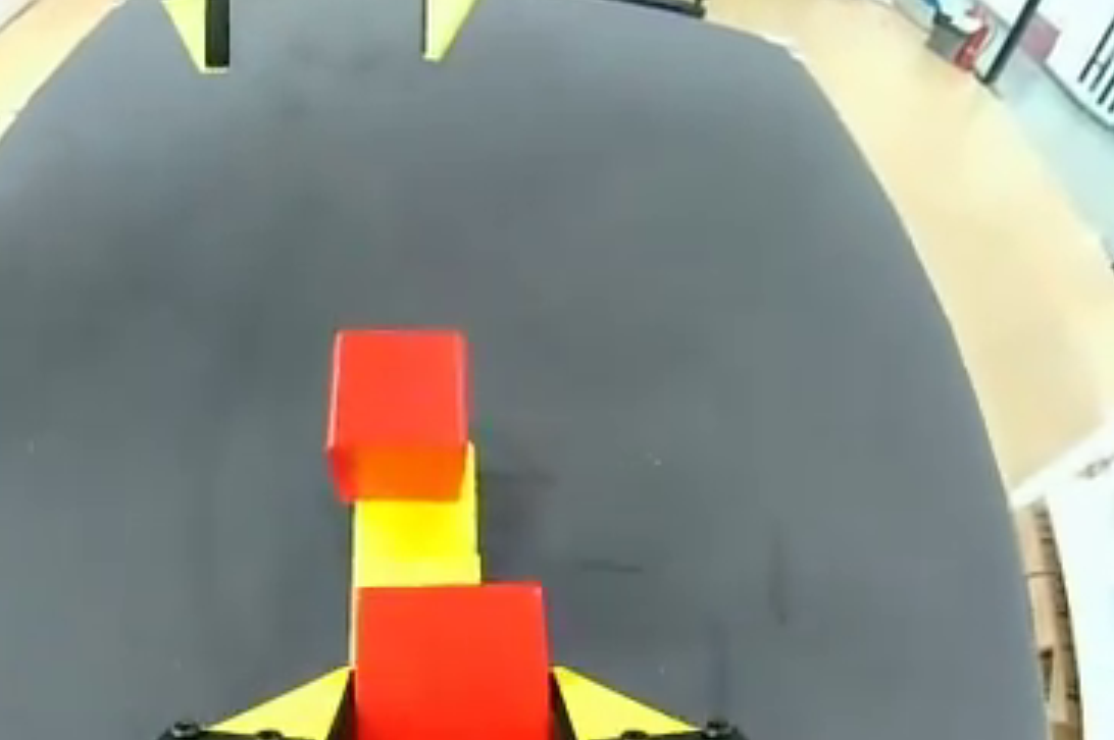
[request] Would a 4 cm slot accommodate the red cube located at (399, 411) widthwise? Return a boolean.
[reply] true
[request] What's the z-distance of the red cube located at (399, 411) from the camera? (in centimeters) Leave out the unit.
[reply] 13.7
